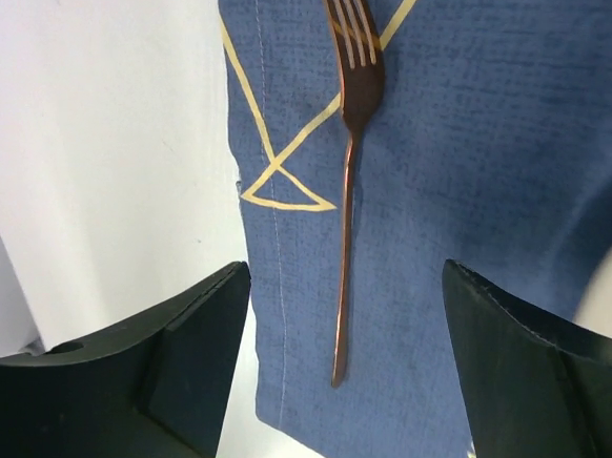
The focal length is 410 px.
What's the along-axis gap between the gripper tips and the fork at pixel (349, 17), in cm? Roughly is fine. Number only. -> 6
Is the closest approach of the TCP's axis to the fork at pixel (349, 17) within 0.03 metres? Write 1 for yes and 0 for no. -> 0
